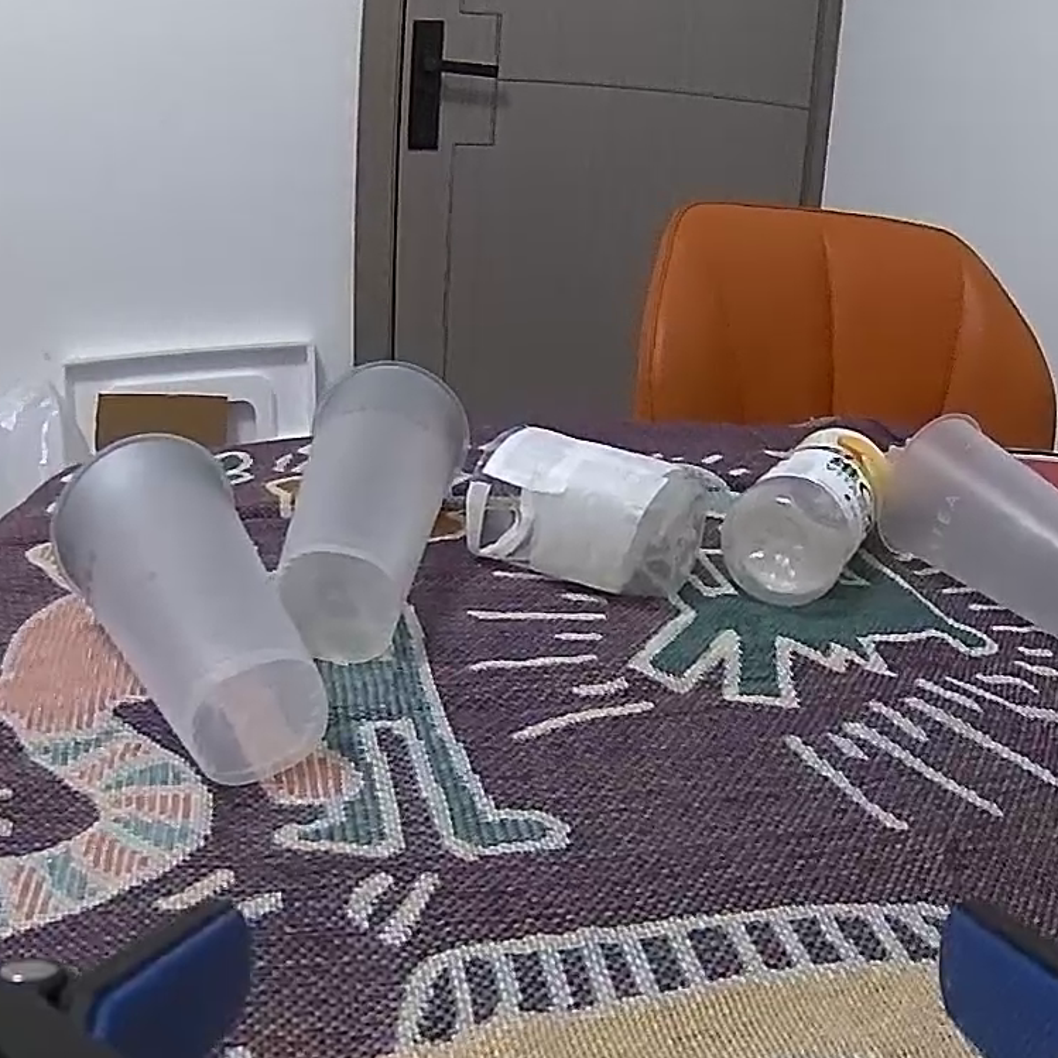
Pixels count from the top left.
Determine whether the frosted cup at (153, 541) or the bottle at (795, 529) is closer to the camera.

frosted cup

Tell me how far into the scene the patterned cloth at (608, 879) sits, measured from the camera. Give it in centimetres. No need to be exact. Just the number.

33

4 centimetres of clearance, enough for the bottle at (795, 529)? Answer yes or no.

no

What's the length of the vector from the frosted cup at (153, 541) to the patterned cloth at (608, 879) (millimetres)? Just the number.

212

